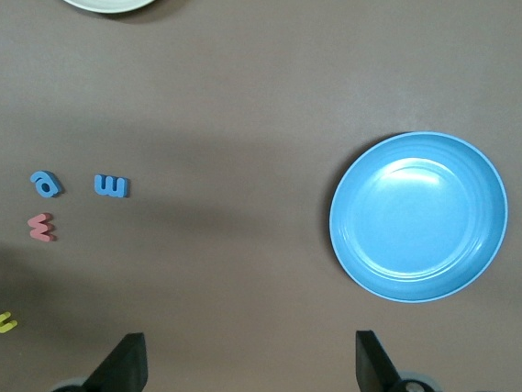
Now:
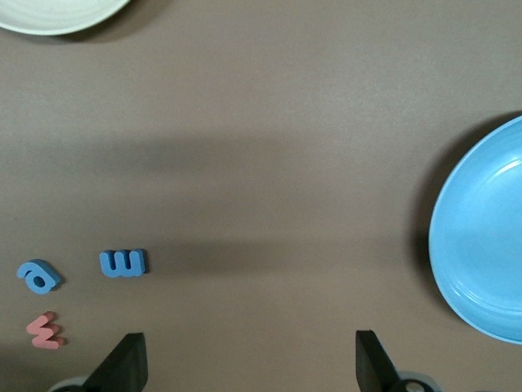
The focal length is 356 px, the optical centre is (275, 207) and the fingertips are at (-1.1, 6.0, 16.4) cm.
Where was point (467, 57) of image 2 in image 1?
[381, 86]
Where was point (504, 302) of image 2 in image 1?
[384, 269]
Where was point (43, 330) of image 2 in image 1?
[40, 225]
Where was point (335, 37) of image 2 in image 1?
[293, 54]
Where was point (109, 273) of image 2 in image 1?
[99, 191]
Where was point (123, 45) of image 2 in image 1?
[145, 30]
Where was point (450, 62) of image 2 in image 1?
[369, 88]
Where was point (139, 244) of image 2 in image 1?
[125, 174]
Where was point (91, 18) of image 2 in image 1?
[126, 6]
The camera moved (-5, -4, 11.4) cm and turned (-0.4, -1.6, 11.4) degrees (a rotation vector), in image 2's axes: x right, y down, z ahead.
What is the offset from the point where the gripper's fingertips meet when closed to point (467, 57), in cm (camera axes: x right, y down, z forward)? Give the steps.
Match in image 1: (381, 86)
Lens distortion: small
Corrected for the turn = (381, 86) rotated by (0.4, 1.6, -11.4) degrees = (366, 63)
Disparity in x = 366 − 467 = -101 px
Pixels from centre = 366 − 275 = 91 px
Depth = (focal length × move right − pixels from centre × move ahead) ÷ disparity = (356 × (-5) − 91 × 11.4) ÷ (-101) = (-1780 − 1037.4) ÷ (-101) = -2817.4 ÷ (-101) = 27.9 cm
Right of the camera ≈ 15.2 cm
Down from the camera ≈ -11.9 cm
Offset = (right, down, depth) − fingertips = (15.2, -11.9, 27.9) − (-1.1, 6.0, 16.4) = (16.3, -17.9, 11.5) cm
Between the fingers? no
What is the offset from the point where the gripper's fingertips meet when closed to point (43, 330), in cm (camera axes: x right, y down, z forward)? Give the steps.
Match in image 1: (40, 225)
Lens distortion: small
Corrected for the turn = (40, 225) rotated by (0.4, 1.6, -11.4) degrees = (62, 267)
Disparity in y = 267 − 330 = -63 px
Pixels from centre = 267 − 207 = 60 px
Depth = (focal length × move down − pixels from centre × move ahead) ÷ disparity = (356 × (-4) − 60 × 11.4) ÷ (-63) = (-1424 − 684) ÷ (-63) = -2108 ÷ (-63) = 33.5 cm
Right of the camera ≈ -22.1 cm
Down from the camera ≈ 11.8 cm
Offset = (right, down, depth) − fingertips = (-22.1, 11.8, 33.5) − (-1.1, 6.0, 16.4) = (-21.0, 5.8, 17.1) cm
Between the fingers? no
